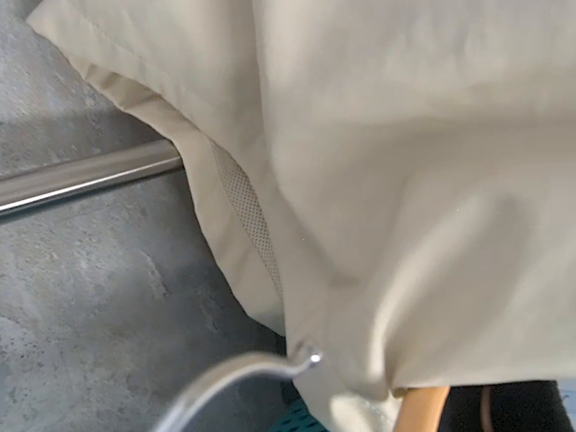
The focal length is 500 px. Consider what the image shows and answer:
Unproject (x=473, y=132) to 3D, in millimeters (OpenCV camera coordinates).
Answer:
(56, -24, 162)

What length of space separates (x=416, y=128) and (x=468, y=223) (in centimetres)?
3.5

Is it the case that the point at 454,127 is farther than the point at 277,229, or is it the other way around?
the point at 277,229

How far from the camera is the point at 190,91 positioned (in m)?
0.206

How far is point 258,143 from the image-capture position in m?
0.204

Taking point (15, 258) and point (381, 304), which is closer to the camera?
point (381, 304)

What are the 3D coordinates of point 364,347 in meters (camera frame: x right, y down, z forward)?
(0.023, 0.039, 0.158)

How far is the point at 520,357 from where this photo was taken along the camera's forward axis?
0.469 feet

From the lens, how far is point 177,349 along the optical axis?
0.244 metres

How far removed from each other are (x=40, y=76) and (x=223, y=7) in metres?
0.101

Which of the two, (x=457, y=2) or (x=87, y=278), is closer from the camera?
(x=457, y=2)

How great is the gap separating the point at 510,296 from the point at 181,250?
0.549ft

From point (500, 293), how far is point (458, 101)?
5.6 centimetres

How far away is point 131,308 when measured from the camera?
230mm

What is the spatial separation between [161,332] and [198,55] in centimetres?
12.5

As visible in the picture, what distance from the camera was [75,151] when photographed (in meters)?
0.224

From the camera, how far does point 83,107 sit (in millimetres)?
234

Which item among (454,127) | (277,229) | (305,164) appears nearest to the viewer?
(454,127)

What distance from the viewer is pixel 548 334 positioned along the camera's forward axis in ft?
0.458

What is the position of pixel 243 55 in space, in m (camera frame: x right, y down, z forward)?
(-0.018, -0.056, 0.185)

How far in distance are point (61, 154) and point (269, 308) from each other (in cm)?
11.9

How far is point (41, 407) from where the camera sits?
0.189 m

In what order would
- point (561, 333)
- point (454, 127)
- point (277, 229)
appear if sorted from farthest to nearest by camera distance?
1. point (277, 229)
2. point (454, 127)
3. point (561, 333)
